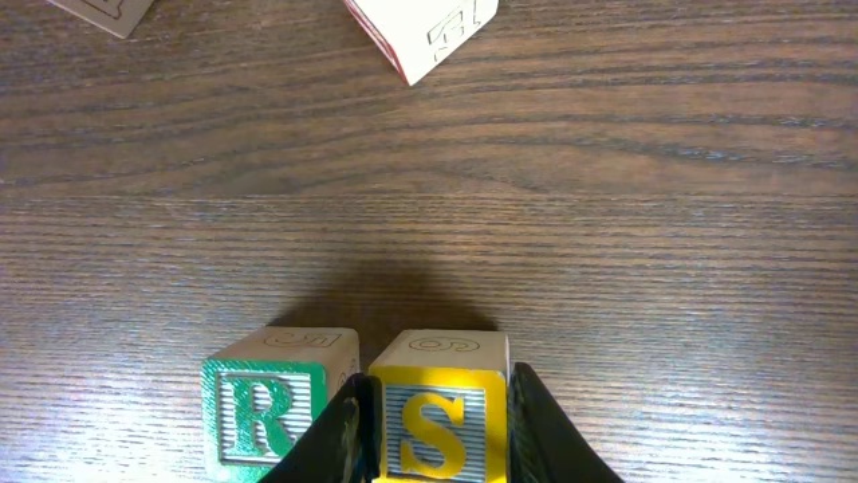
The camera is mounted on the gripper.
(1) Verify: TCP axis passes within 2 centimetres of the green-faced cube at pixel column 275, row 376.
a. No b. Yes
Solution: a. No
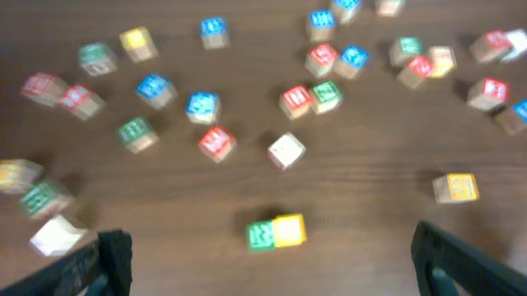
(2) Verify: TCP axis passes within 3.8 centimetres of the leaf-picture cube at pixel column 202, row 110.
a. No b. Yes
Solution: a. No
